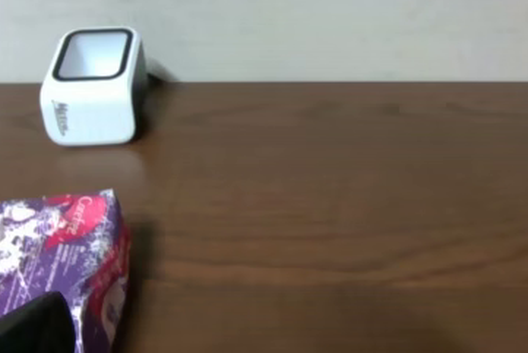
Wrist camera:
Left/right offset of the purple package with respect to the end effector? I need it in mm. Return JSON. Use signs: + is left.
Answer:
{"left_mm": 172}
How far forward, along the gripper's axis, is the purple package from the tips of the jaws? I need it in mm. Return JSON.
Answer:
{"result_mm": 149}
